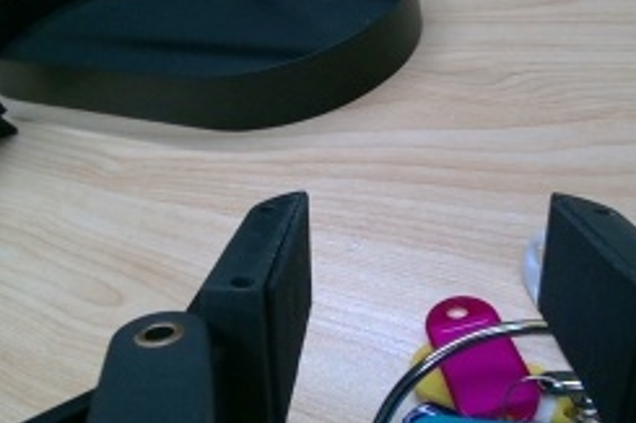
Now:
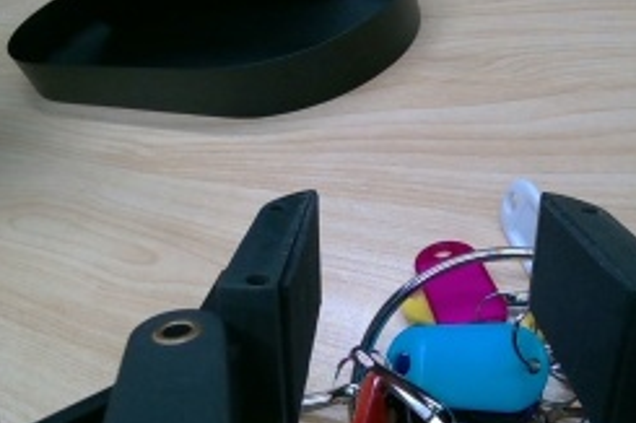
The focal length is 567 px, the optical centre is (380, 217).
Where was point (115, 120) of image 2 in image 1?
[79, 125]
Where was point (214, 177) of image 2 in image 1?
[191, 201]
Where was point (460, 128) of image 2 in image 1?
[471, 156]
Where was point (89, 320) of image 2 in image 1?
[42, 374]
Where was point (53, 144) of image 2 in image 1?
[7, 150]
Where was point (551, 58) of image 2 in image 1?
[569, 78]
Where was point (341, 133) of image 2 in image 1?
[336, 155]
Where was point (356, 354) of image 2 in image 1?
out of view
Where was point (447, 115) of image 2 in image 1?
[456, 139]
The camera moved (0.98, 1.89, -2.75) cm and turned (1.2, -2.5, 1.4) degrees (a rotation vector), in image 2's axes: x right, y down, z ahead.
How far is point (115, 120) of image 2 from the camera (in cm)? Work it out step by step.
Same point in image 1: (79, 125)
Lens distortion: small
With the camera's turn undone = (79, 125) rotated by (-1.2, 2.5, -1.4) degrees = (109, 146)
Shift in y = 146 − 120 = 26 px
Pixels from centre = 146 − 217 = -71 px
Depth = (focal length × move down − pixels from centre × move ahead) / shift = (567 × 1.89 − (-71) × (-2.75)) / 26 = (1071.63 − 195.25) / 26 = 876.38 / 26 = 33.7 cm
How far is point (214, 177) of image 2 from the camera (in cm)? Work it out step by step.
Same point in image 1: (191, 201)
Lens distortion: small
With the camera's turn undone = (191, 201) rotated by (-1.2, 2.5, -1.4) degrees = (218, 217)
Shift in y = 217 − 177 = 40 px
Pixels from centre = 217 − 217 = 0 px
Depth = (focal length × move down − pixels from centre × move ahead) / shift = (567 × 1.89 − 0 × (-2.75)) / 40 = (1071.63 − 0) / 40 = 1071.63 / 40 = 26.8 cm
